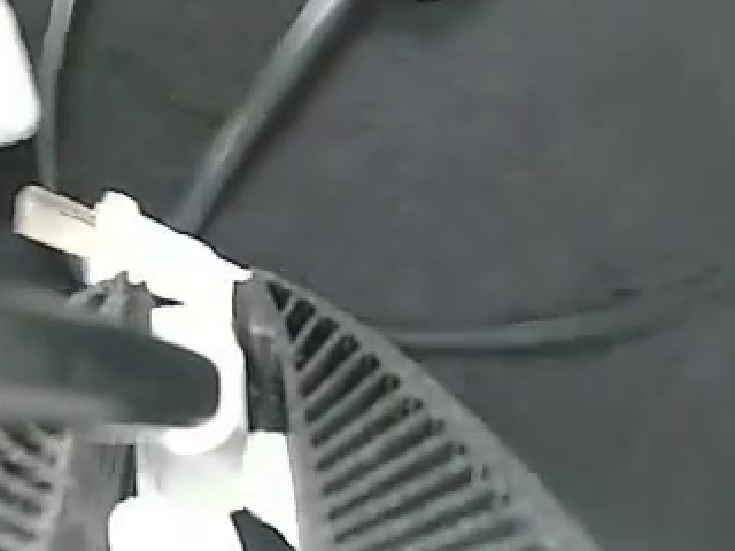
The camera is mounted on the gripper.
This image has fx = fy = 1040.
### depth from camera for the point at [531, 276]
From where the picture was taken, the point at [531, 276] is about 222 millimetres away.

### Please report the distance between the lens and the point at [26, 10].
Seen from the camera, the point at [26, 10] lies at a depth of 212 millimetres.

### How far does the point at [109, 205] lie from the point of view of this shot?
The distance from the camera to the point at [109, 205] is 194 millimetres.

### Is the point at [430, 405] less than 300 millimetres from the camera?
yes

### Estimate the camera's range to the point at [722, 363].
The distance from the camera to the point at [722, 363] comes out to 226 millimetres.

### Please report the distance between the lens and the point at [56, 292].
The camera sees the point at [56, 292] at a depth of 205 millimetres.

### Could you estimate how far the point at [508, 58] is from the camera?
The camera sees the point at [508, 58] at a depth of 229 millimetres.

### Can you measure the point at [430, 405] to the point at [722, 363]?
Straight-line distance, the point at [430, 405] to the point at [722, 363]: 138 millimetres.

